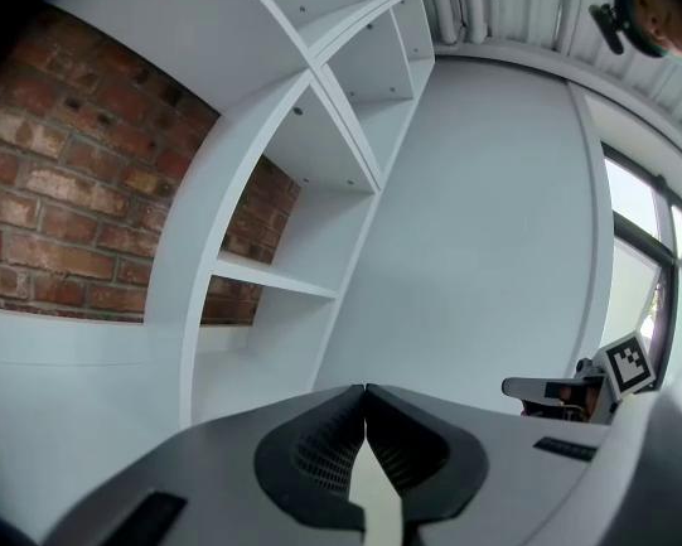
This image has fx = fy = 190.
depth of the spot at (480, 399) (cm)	45.8
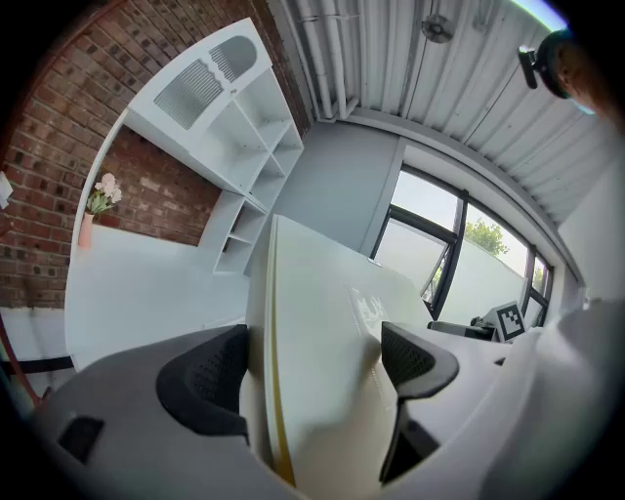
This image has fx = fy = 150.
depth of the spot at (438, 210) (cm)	142.2
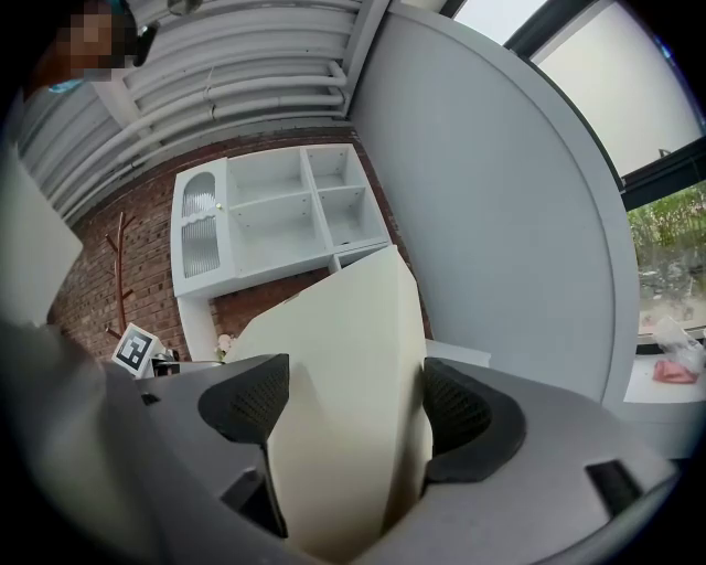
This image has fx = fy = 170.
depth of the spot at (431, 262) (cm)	99.2
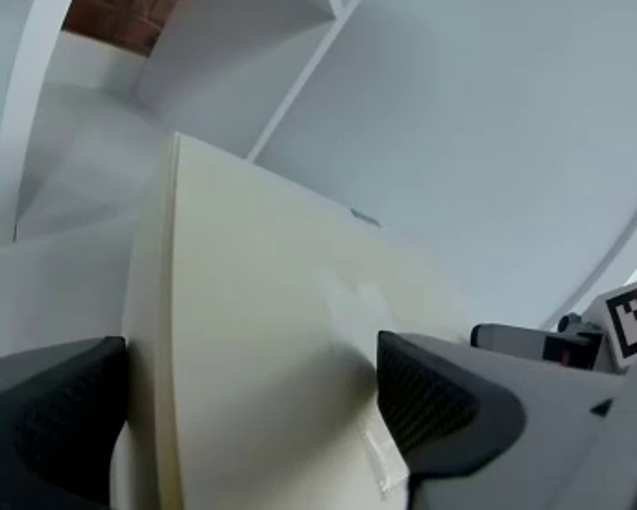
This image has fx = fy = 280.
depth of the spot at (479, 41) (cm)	47.5
